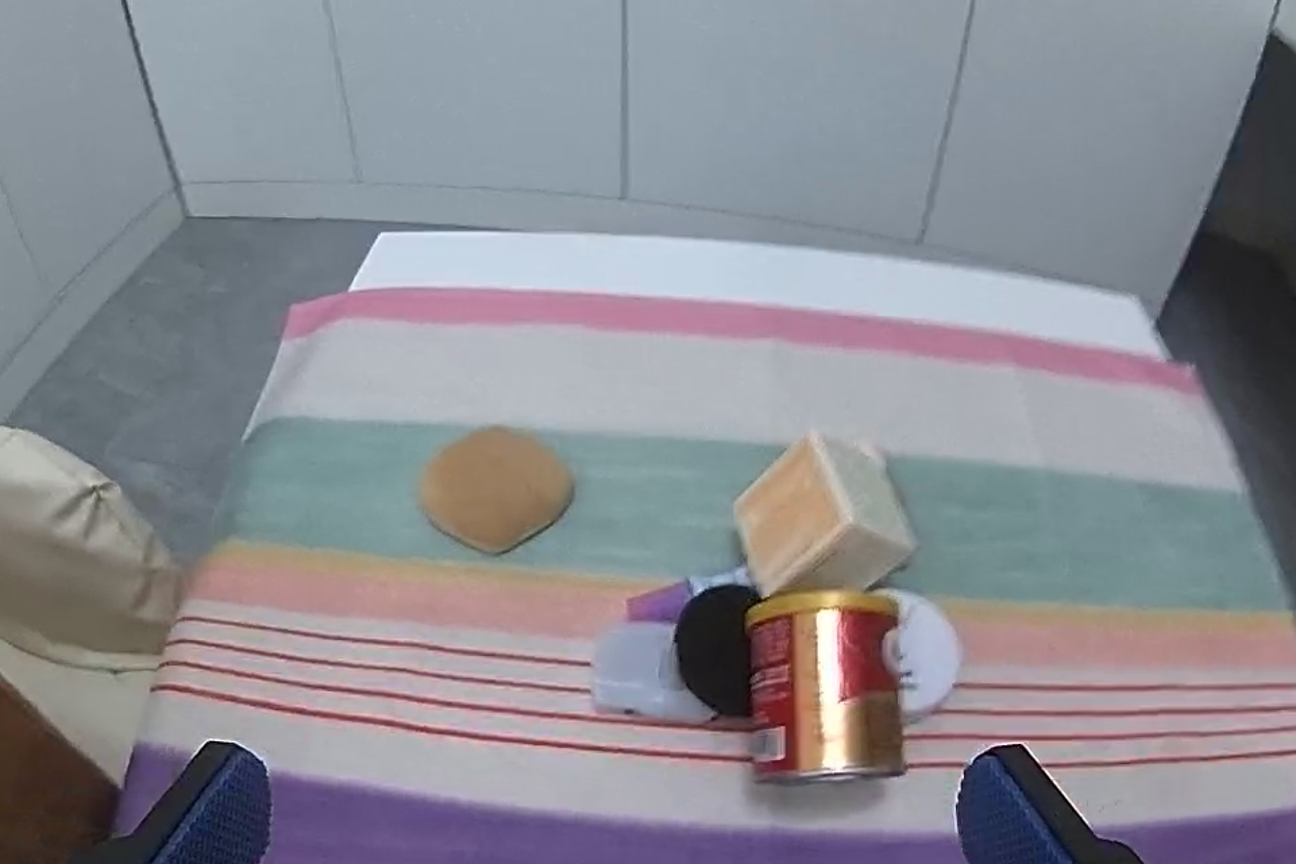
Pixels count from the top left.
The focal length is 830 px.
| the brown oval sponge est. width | 0.065 m |
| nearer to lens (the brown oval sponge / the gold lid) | the gold lid |
